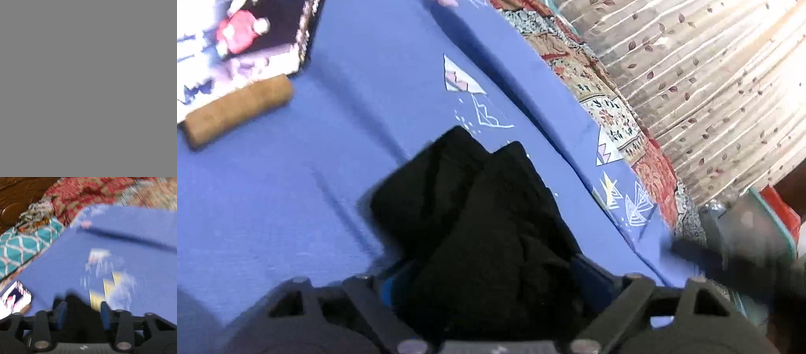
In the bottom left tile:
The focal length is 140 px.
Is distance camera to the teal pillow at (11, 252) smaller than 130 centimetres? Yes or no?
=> Yes.
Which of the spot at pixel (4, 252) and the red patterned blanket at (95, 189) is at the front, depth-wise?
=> spot at pixel (4, 252)
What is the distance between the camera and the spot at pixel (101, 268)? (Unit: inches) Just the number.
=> 14.0
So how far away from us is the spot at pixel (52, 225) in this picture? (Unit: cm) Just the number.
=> 67.7
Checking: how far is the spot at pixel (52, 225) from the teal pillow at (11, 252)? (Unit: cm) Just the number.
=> 25.0
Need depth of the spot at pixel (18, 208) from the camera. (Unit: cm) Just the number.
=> 83.4
